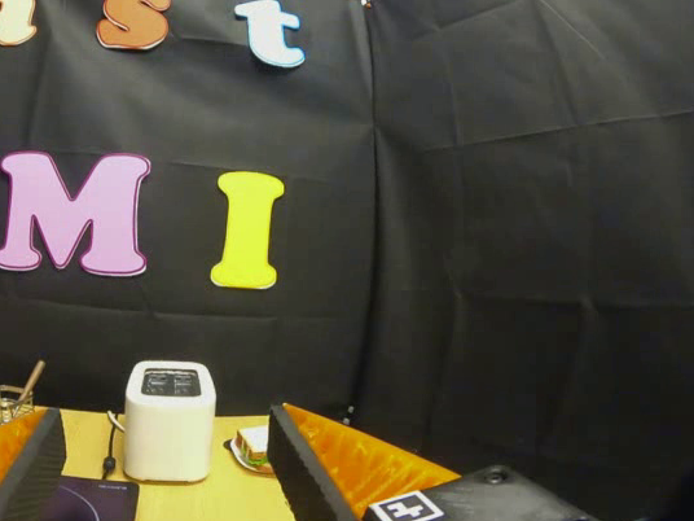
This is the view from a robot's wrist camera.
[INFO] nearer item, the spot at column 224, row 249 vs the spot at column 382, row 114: spot at column 224, row 249
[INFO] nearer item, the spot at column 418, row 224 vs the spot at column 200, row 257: spot at column 200, row 257
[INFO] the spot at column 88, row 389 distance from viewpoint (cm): 80
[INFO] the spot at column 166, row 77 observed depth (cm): 88
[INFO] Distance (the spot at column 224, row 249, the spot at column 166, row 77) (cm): 52
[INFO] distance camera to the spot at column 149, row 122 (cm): 86
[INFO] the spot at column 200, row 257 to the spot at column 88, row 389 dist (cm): 46
